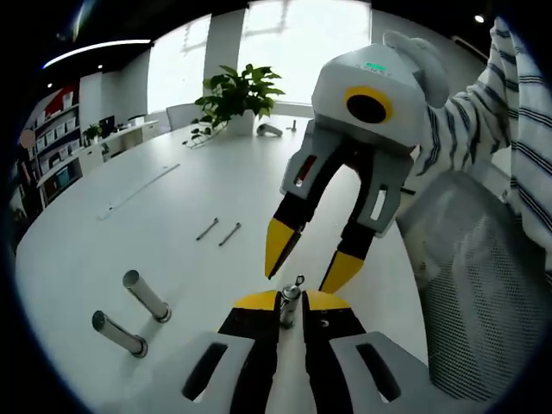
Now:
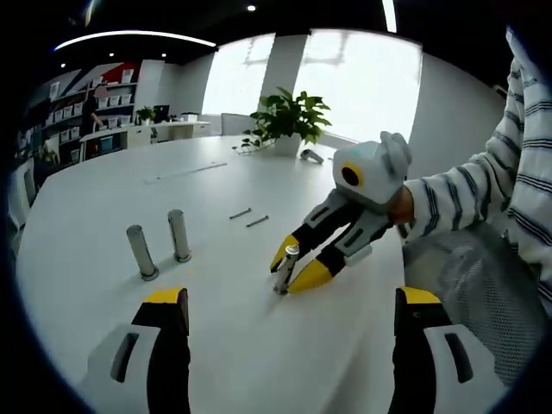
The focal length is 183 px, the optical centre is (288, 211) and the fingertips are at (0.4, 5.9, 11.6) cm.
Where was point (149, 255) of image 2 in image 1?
[127, 333]
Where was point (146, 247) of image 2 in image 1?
[119, 328]
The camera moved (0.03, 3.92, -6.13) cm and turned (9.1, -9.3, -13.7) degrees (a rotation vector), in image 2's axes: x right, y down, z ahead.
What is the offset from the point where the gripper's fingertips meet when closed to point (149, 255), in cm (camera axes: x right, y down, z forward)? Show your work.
In image 1: (127, 333)
Lens distortion: too large to triangulate
Depth ≈ 15.7 cm
Right of the camera ≈ -15.6 cm
Down from the camera ≈ 5.0 cm
From the fingertips = (right, down, depth) - fingertips = (-15.6, 5.0, 15.7) - (0.4, 5.9, 11.6) = (-16.0, -0.9, 4.1) cm
Between the fingers? no
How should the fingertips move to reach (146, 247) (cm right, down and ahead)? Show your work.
In image 1: (119, 328)
Lens distortion: too large to triangulate
Depth ≈ 15.1 cm
Right of the camera ≈ -15.3 cm
Down from the camera ≈ 3.9 cm
From the fingertips = (right, down, depth) - fingertips = (-15.3, 3.9, 15.1) - (0.4, 5.9, 11.6) = (-15.7, -2.0, 3.5) cm
Between the fingers? no
